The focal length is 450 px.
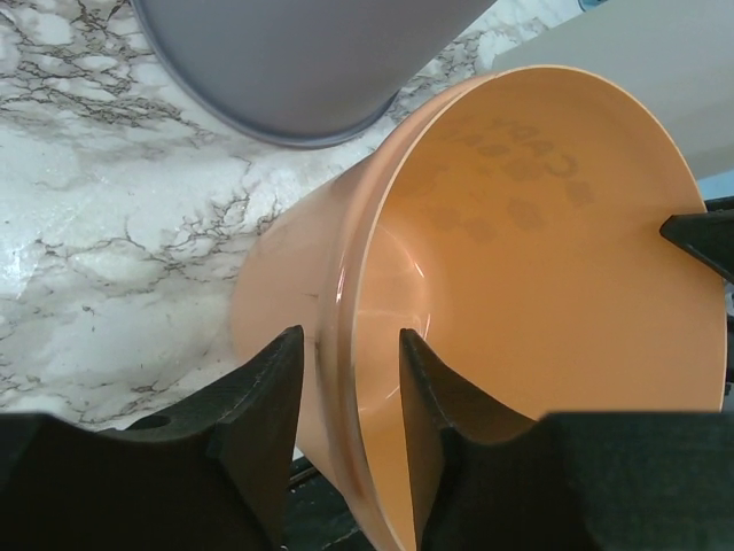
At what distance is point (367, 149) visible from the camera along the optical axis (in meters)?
0.42

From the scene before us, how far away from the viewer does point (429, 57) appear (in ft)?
1.03

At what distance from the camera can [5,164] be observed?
29.1 cm

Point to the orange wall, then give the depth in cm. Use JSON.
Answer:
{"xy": [516, 264], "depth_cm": 30.9}

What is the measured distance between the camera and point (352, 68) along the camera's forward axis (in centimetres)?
28.9

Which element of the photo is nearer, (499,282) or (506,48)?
(499,282)

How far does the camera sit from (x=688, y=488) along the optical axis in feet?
0.10

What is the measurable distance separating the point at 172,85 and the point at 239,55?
0.08 metres

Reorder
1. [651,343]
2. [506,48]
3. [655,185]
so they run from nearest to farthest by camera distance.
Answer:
[655,185] < [651,343] < [506,48]

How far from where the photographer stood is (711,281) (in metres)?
0.24

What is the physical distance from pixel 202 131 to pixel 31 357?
20.0 centimetres

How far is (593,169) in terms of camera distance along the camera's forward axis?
9.81 inches

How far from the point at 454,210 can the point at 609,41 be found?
239 millimetres

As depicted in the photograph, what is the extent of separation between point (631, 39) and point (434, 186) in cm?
24.7

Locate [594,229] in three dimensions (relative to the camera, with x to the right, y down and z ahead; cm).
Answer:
(13.6, -3.2, 27.2)

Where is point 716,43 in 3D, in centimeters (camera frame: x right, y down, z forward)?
(25.0, -17.2, 32.2)

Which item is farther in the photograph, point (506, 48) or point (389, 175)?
point (506, 48)

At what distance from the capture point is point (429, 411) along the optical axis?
8.1 cm
